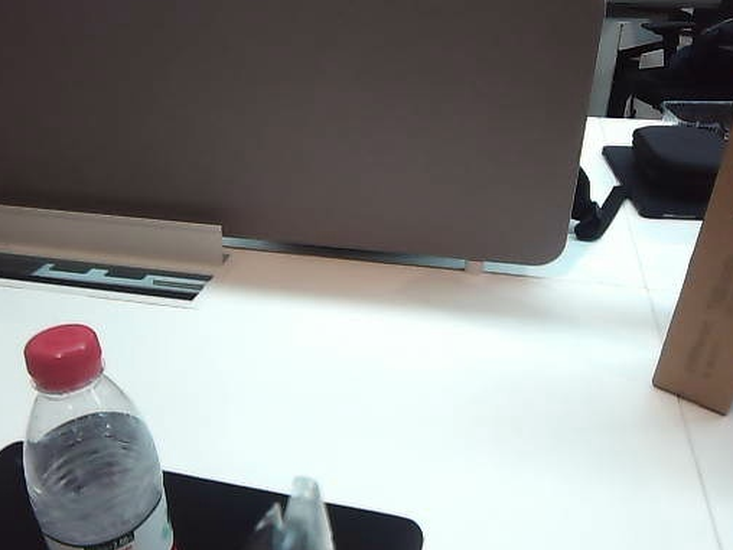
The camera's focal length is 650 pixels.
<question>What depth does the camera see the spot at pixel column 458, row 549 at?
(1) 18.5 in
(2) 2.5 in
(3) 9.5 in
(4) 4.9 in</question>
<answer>1</answer>
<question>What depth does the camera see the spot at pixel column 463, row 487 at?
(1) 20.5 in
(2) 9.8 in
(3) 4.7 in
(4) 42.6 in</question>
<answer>1</answer>
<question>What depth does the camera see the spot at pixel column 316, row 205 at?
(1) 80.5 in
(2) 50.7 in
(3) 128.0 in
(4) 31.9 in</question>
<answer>4</answer>
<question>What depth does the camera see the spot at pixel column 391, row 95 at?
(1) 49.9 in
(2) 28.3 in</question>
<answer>2</answer>
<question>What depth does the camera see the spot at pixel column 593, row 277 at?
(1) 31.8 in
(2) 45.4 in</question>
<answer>1</answer>
